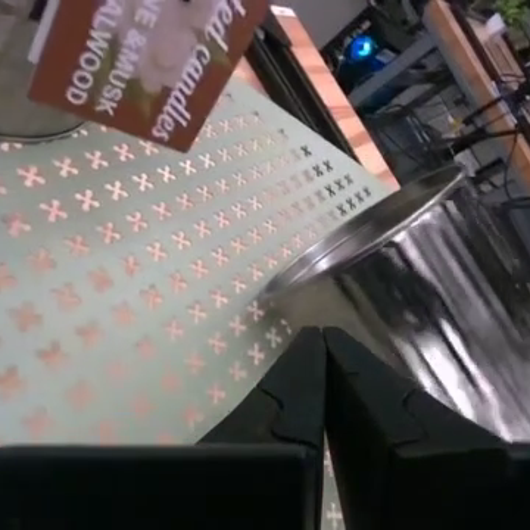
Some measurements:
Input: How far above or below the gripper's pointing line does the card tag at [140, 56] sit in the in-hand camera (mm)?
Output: 64 millimeters up.
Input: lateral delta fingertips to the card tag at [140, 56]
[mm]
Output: 40 millimeters to the left.
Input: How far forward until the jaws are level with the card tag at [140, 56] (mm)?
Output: About 14 millimeters.
